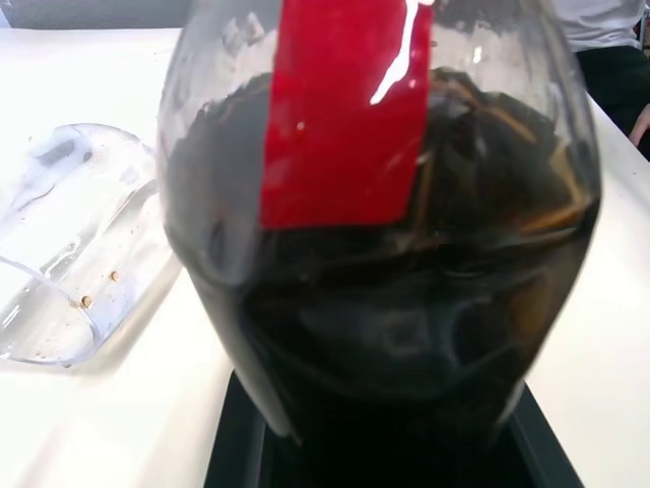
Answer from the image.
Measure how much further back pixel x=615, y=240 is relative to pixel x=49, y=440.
Around 5.9cm.
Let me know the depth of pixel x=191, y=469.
Around 11.8cm.
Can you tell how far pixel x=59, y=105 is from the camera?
Around 35.6cm.
